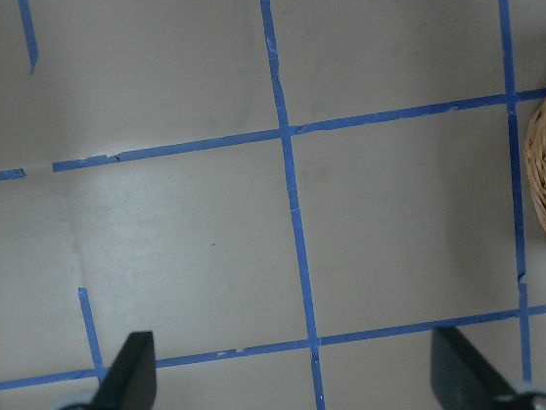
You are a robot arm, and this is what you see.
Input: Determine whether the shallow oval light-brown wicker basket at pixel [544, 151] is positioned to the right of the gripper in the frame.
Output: yes
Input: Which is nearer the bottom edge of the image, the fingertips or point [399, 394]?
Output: point [399, 394]
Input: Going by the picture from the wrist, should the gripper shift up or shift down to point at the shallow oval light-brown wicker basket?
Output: up
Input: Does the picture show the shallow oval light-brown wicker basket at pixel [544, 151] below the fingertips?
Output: no
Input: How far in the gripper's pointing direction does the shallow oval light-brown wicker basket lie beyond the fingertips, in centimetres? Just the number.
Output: 26
